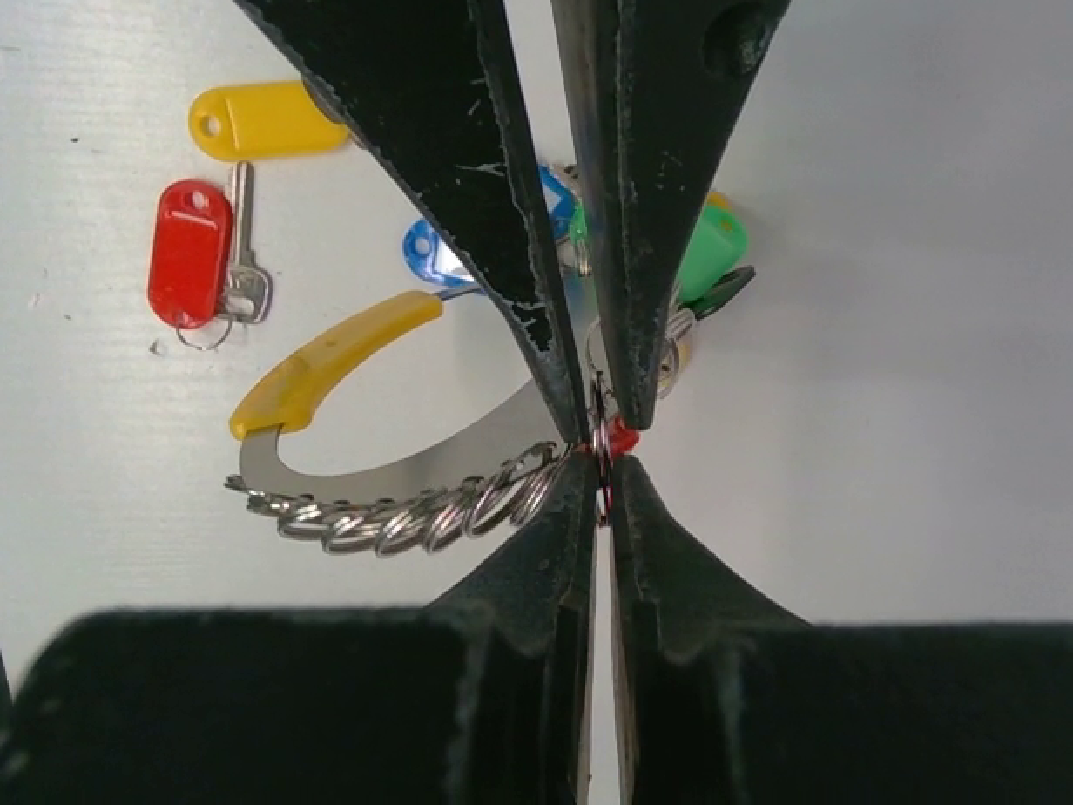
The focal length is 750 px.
Input: Looking at the red-tagged key at (192, 213), how wide is it, in metres?
Output: 0.023 m
Input: Along its longest axis, how long is the red-tagged key at (192, 213), in metres?
Output: 0.049 m
